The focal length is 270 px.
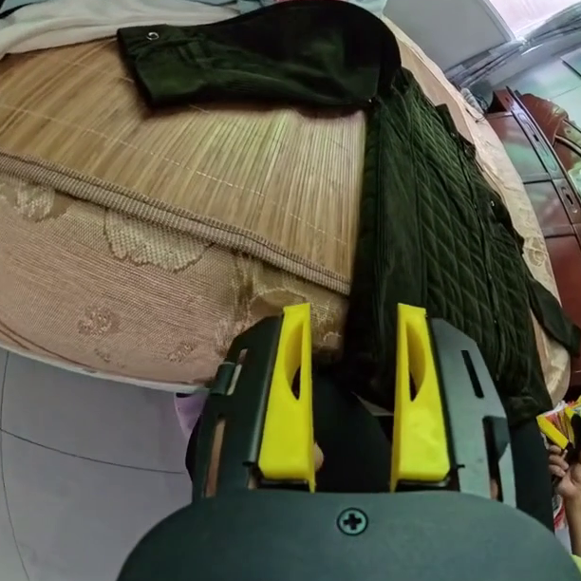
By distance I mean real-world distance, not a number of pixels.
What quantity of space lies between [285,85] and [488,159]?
1046 millimetres

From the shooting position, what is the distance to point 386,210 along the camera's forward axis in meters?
0.197

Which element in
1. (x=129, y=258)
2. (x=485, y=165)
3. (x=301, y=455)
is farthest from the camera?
(x=485, y=165)

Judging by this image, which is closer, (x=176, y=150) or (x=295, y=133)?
(x=176, y=150)

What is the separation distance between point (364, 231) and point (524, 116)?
175.7cm

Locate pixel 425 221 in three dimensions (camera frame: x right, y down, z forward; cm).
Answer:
(14.0, -7.7, 25.5)

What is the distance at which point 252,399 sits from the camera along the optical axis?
0.260 ft

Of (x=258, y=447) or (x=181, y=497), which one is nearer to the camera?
(x=258, y=447)

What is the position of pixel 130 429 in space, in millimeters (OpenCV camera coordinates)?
(-339, 264, 455)

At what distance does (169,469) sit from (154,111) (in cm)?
59.4

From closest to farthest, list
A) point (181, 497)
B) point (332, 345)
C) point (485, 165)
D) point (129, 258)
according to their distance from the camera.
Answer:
1. point (129, 258)
2. point (332, 345)
3. point (181, 497)
4. point (485, 165)

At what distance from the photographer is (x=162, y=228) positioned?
0.433ft

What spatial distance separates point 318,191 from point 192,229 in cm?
10.3

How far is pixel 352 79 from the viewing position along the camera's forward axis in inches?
10.10

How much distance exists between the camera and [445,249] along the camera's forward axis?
260mm

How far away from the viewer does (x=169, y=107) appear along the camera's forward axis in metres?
0.152

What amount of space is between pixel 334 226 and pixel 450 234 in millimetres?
187

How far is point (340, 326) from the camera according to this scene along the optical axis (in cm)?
17.6

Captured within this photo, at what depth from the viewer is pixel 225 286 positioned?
0.476 ft

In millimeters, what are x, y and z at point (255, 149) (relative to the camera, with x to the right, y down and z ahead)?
(-28, -98, 177)

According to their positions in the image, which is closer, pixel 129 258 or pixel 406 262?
pixel 129 258

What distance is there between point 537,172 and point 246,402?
4.818 feet

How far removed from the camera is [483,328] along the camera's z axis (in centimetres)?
25.3
